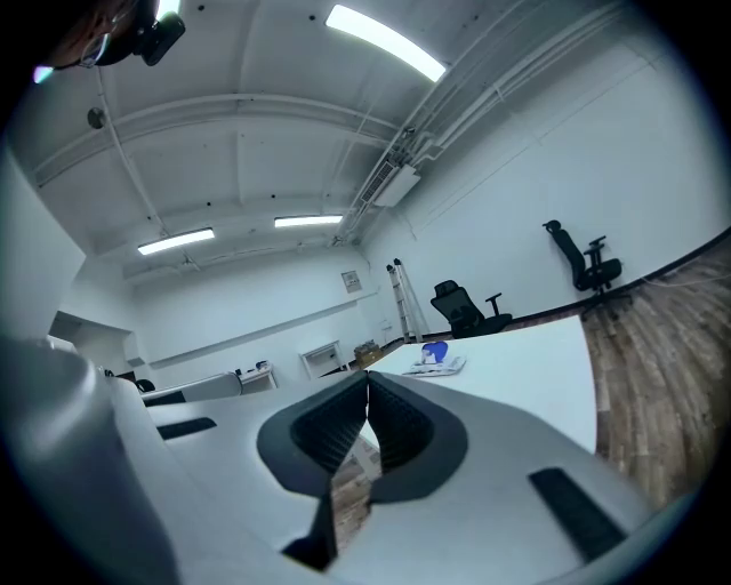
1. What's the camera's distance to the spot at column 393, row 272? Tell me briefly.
Close to 3.79 meters.
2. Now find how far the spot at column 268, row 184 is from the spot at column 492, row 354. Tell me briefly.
Close to 3.20 meters.
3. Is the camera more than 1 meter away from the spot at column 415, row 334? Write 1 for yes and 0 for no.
1
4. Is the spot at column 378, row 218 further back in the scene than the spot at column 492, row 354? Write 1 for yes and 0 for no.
1
